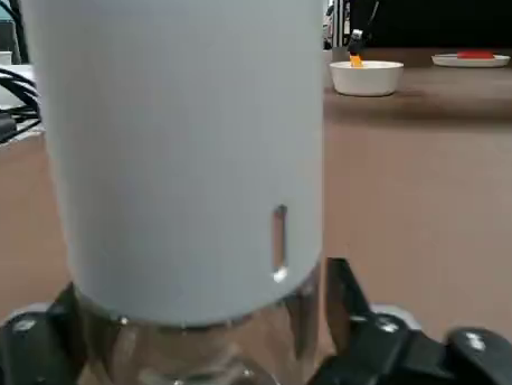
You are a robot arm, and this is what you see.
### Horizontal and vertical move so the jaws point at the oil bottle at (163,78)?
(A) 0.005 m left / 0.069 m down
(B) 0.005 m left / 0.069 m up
(B) 0.005 m left / 0.069 m up

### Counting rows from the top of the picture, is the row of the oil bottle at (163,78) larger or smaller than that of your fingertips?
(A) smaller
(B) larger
(A) smaller

